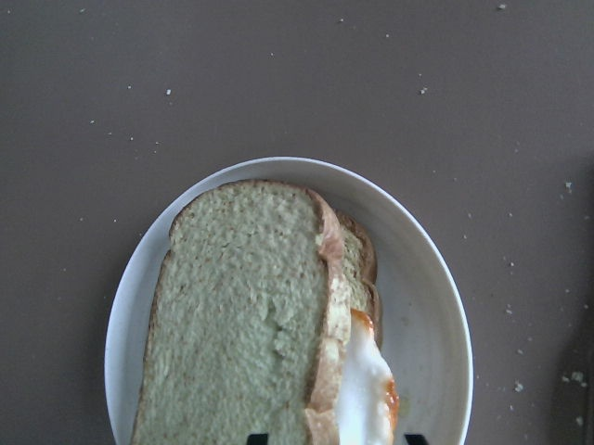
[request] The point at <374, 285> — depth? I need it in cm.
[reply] About 21 centimeters from the camera.
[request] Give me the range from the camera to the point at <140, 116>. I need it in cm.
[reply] Its depth is about 32 centimeters.
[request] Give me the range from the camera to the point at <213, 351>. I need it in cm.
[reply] I'd say 19 centimeters.
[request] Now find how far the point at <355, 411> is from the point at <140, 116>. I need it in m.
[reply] Just about 0.25 meters.
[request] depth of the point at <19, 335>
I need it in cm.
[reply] 32 centimeters from the camera.
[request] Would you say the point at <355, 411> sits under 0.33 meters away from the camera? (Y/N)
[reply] Y.
